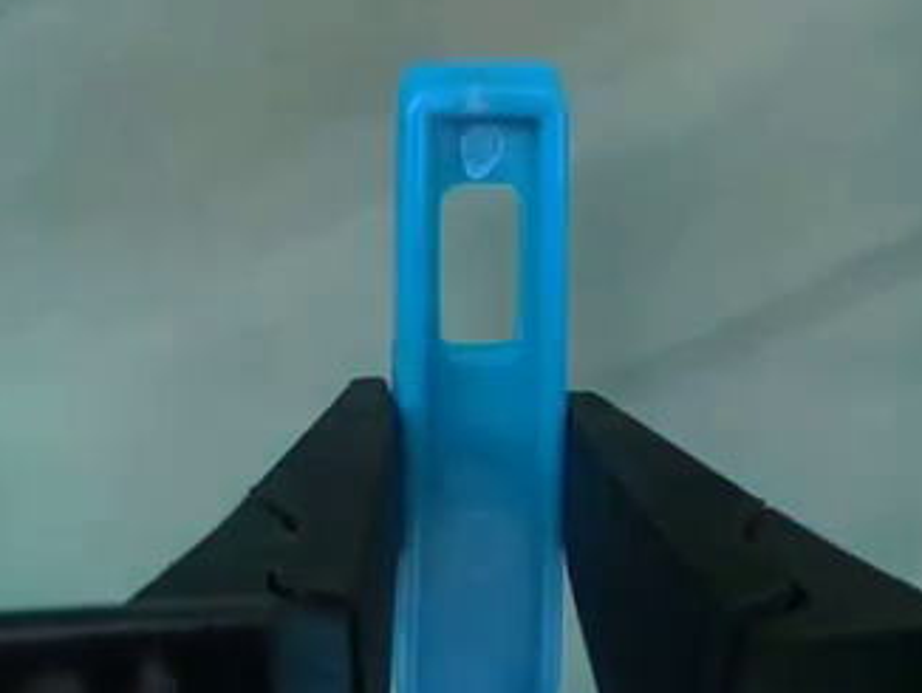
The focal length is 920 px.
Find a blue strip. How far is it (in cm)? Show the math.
Location: (485, 120)
Edge pixels: (403, 415), (564, 415)
Apparent size = 564 − 403 = 161 px
Real size ≈ 1.7 cm
Distance from the camera = focal length × real size / apparent size = 920 × 1.7 / 161 = 9.7 cm
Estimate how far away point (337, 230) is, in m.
0.136
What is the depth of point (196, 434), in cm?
14.9
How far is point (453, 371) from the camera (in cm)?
9.8
